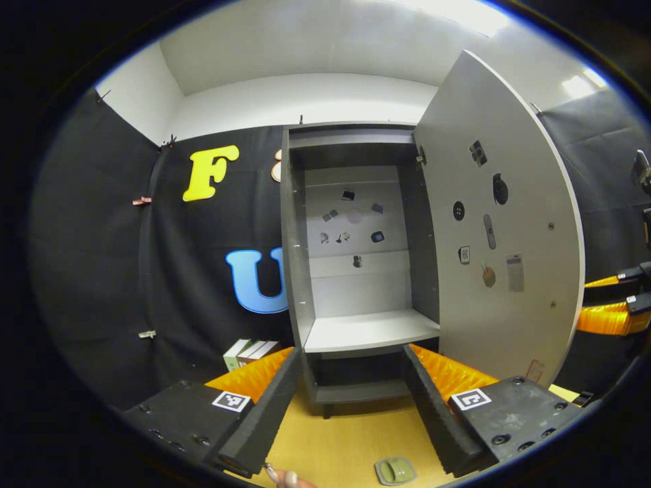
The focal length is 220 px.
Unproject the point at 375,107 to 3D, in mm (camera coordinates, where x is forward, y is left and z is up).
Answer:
(1116, -293, 1007)

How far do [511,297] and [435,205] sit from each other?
0.999 feet

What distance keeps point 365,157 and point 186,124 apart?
1220mm

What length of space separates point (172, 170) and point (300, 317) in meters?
1.11

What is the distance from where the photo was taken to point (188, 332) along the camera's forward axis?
0.83 meters

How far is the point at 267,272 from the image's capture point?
36.41 inches

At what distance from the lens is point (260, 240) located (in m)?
0.94

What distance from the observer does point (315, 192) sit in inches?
32.17

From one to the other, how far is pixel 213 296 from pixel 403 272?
0.83 meters

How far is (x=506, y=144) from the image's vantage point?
18.7 centimetres

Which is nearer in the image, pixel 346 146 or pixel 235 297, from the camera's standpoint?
pixel 346 146

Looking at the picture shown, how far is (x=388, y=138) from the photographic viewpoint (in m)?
0.51

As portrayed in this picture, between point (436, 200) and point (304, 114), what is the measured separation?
1072 mm

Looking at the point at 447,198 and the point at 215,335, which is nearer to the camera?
the point at 447,198

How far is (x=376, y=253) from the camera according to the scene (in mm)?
787

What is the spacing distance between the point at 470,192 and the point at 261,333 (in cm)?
97.6

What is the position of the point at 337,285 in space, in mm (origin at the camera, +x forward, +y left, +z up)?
(778, -42, -170)

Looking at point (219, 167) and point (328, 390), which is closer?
point (328, 390)

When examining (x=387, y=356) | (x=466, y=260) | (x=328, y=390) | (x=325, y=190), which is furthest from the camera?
(x=325, y=190)

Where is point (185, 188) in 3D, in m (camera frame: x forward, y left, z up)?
(0.916, 0.728, 0.323)

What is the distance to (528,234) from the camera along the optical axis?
0.590 feet

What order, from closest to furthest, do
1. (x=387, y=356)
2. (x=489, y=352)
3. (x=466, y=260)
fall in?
(x=489, y=352), (x=466, y=260), (x=387, y=356)

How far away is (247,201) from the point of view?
37.73 inches
